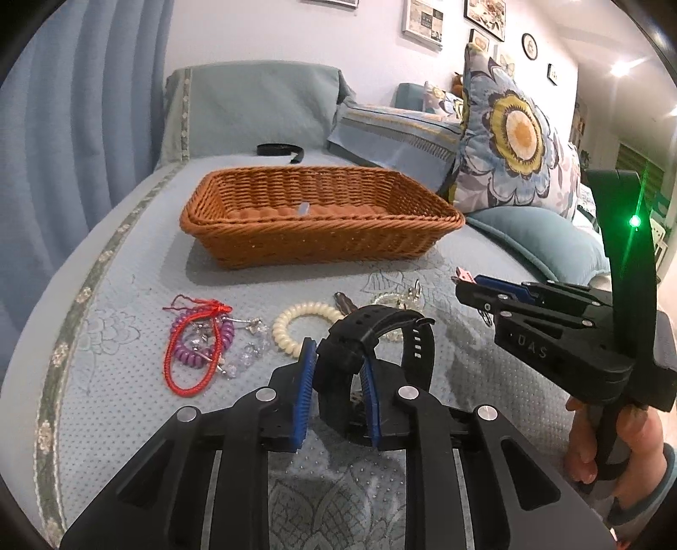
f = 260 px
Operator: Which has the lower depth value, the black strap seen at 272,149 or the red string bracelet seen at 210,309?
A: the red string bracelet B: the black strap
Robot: A
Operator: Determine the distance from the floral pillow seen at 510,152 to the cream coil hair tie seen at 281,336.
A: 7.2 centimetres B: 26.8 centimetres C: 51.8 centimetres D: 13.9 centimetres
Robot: C
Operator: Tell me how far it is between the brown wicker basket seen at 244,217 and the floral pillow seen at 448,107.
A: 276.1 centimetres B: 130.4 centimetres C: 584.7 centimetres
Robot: B
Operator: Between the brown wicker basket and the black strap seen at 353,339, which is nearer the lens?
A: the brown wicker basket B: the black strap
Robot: B
